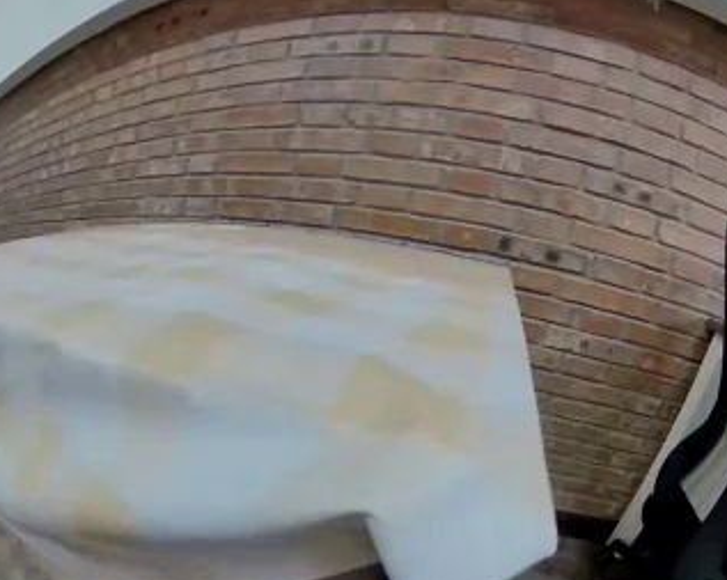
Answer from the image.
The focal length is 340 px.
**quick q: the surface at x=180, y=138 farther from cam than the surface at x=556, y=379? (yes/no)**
yes

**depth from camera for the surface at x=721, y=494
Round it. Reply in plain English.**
It's roughly 11in from the lens.

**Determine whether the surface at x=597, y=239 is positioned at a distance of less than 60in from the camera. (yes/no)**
yes

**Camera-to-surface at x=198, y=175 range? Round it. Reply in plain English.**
About 41in.

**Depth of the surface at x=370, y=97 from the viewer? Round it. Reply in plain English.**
The surface at x=370, y=97 sits about 33in away.

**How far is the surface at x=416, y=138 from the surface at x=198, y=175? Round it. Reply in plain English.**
Somewhere around 25in.

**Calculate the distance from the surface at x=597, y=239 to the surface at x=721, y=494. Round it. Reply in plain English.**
23in

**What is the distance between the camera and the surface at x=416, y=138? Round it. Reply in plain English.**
I'd say 32in.

